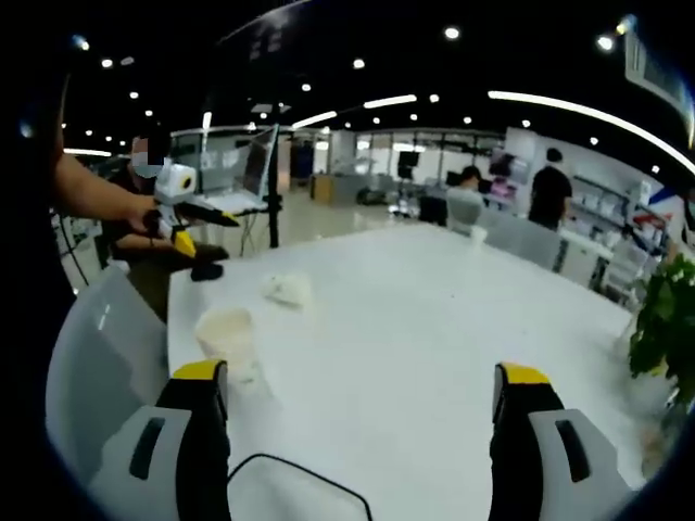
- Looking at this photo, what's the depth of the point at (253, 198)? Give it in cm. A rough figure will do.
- 67 cm.
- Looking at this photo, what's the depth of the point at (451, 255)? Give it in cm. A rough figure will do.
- 80 cm.
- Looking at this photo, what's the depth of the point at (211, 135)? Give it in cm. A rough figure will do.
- 445 cm.
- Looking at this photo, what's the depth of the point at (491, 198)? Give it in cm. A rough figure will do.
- 266 cm.
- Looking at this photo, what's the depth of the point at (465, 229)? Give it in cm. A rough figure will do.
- 221 cm.
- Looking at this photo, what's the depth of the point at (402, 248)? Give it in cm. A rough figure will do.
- 83 cm.
